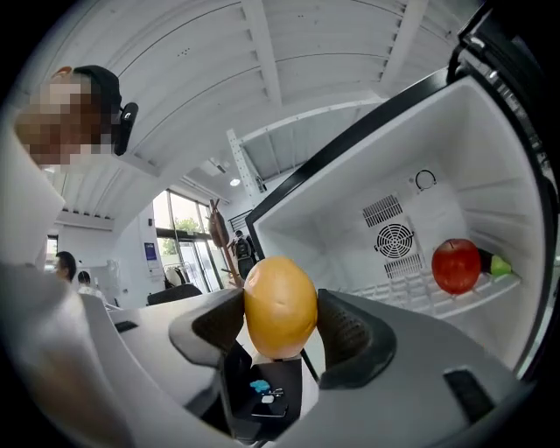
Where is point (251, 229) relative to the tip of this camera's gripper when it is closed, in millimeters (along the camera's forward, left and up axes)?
(144, 48, 43)

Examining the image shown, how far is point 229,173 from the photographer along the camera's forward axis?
499.5 cm

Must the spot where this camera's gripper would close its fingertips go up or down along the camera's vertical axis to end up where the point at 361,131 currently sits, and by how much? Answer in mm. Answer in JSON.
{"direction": "up", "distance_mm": 147}

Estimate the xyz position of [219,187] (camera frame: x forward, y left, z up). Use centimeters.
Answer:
(560.1, 278.2, 166.7)

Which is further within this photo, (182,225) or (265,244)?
(182,225)

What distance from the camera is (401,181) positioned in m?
0.217

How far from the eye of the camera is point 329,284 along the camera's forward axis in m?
0.320

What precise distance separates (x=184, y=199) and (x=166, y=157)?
3940 millimetres

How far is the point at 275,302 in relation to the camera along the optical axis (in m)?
0.080

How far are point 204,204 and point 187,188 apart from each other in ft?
4.052

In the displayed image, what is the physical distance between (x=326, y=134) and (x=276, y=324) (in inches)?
46.99

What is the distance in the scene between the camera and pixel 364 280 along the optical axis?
298mm

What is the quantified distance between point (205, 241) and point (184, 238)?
1105 millimetres

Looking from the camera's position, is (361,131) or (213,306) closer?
(213,306)

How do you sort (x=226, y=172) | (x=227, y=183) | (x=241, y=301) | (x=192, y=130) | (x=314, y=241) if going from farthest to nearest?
(x=227, y=183) → (x=226, y=172) → (x=192, y=130) → (x=314, y=241) → (x=241, y=301)

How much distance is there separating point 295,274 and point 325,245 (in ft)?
0.963

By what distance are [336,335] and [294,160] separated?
1.251m

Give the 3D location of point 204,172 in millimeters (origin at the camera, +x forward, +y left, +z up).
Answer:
(4332, 2814, 1908)

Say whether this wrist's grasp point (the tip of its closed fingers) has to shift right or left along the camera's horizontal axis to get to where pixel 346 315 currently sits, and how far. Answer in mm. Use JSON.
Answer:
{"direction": "right", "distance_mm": 43}

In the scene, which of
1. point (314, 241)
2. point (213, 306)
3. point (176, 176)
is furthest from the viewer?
point (176, 176)

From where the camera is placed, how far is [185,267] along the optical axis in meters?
3.517

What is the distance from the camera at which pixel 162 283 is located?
2301mm

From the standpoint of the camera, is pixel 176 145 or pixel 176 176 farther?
pixel 176 176

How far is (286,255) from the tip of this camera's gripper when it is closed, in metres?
0.150

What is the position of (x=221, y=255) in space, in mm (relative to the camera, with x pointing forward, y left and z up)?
(5652, 2660, -1404)

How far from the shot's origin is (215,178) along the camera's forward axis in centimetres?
492.0

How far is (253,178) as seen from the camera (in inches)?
28.08
